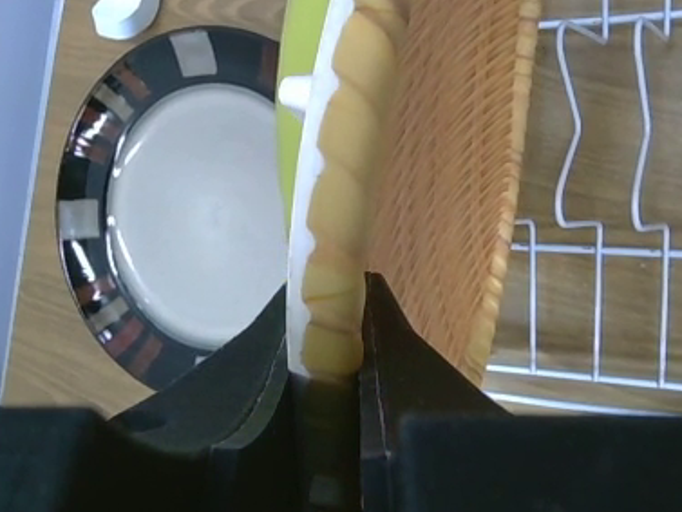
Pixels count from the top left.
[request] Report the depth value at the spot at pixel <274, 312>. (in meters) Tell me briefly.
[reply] The z-distance from the camera to the spot at pixel <274, 312> is 0.120 m.
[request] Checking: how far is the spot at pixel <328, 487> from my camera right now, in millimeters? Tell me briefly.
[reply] The spot at pixel <328, 487> lies at roughly 102 mm from the camera.
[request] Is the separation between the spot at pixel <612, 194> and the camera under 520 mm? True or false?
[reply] True
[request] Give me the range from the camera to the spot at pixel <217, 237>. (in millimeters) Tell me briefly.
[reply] From the viewpoint of this photo, the spot at pixel <217, 237> is 434 mm away.
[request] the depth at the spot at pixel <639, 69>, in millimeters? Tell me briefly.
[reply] From where the picture was taken, the spot at pixel <639, 69> is about 331 mm away.
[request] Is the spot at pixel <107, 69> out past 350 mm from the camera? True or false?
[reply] True
